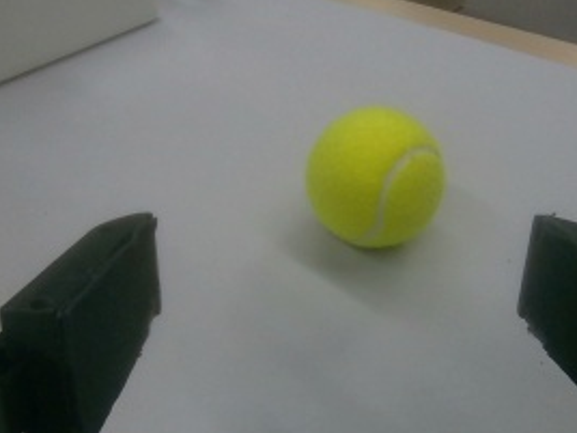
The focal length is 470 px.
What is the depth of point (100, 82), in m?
0.37
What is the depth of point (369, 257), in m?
0.24
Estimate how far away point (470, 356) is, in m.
0.20
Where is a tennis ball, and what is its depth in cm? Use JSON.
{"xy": [375, 177], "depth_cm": 20.2}
